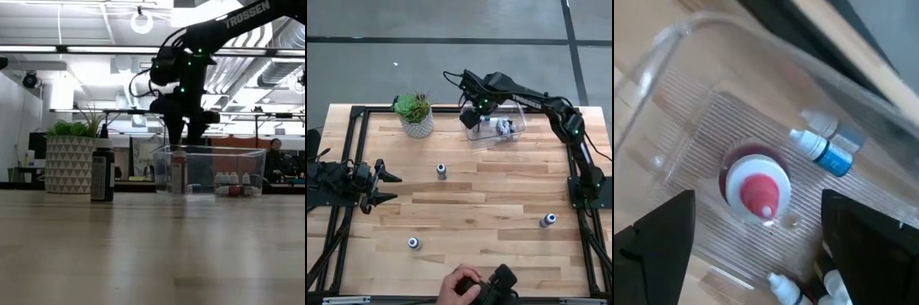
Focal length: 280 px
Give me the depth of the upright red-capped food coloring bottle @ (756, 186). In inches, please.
Somewhere near 4 in.

